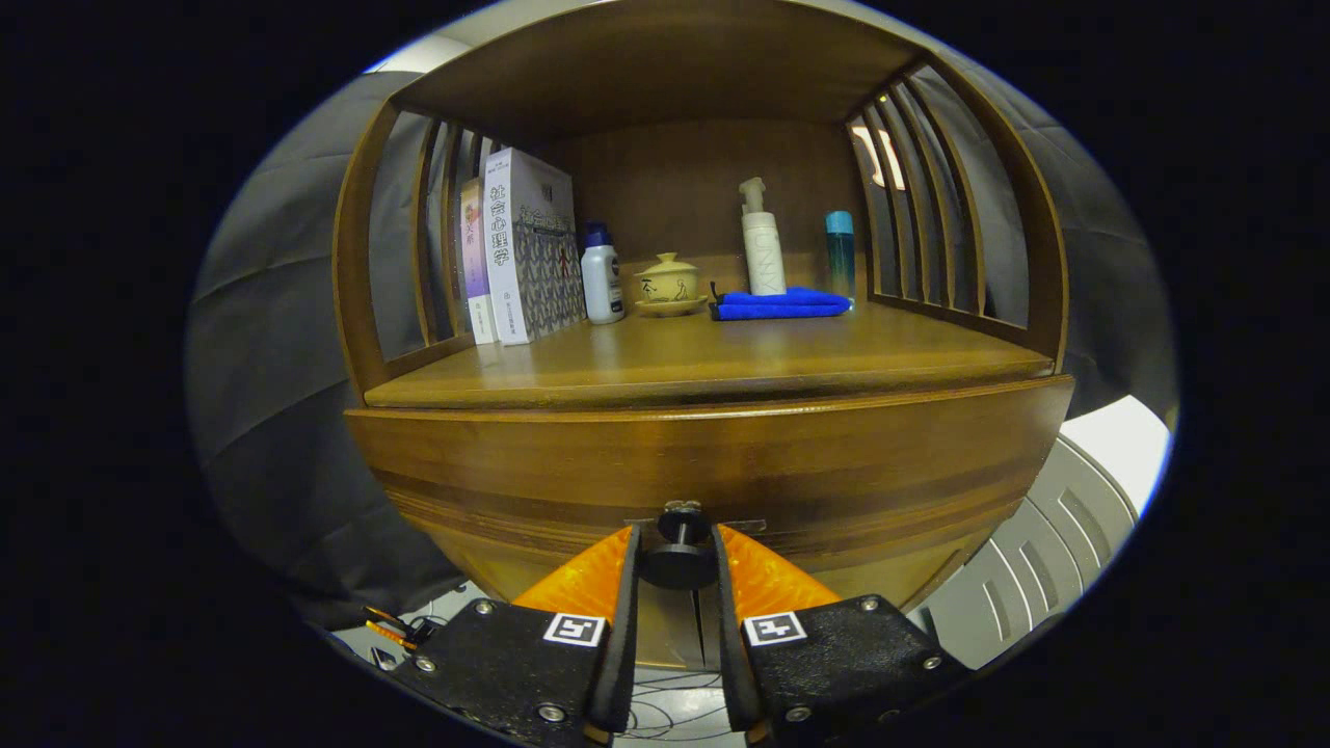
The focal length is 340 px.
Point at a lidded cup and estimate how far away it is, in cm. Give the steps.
Position in the image: (669, 284)
Edge pixels: (638, 288), (698, 281)
Size in the image = sqrt((698 - 638)**2 + (288 - 281)**2) = 60 px
Actual size ~ 6.7 cm
Depth = focal length * actual size / size in the image = 340 * 6.7 / 60 = 38.0 cm
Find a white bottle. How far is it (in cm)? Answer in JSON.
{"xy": [600, 276], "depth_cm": 34.6}
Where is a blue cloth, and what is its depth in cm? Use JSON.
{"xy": [788, 298], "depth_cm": 32.3}
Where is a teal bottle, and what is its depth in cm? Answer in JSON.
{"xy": [841, 256], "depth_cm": 34.8}
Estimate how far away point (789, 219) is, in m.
0.415
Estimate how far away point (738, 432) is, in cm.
15.3
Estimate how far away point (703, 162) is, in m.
0.391
